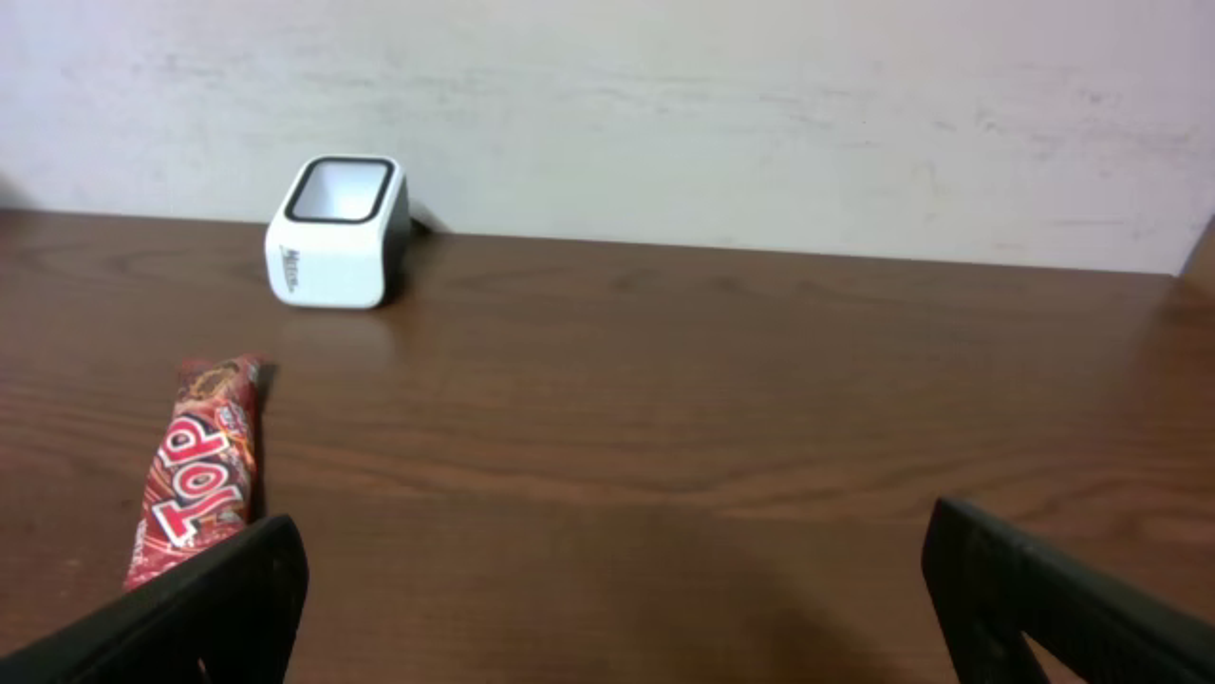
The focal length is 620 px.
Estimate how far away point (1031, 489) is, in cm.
34.1
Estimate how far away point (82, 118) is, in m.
0.571
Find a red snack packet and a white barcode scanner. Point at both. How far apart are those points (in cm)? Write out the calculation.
Red snack packet: pixel (204, 466), depth ≈ 30.3 cm
White barcode scanner: pixel (338, 227), depth ≈ 45.7 cm
Difference in the image plane ≈ 14.6 cm
Depth difference = 45.7 - 30.3 = 15.4 cm
Straight-line distance = √(difference in the image plane² + depth difference²) = √(14.6² + 15.4²) = 21.2 cm
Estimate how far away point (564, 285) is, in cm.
52.9
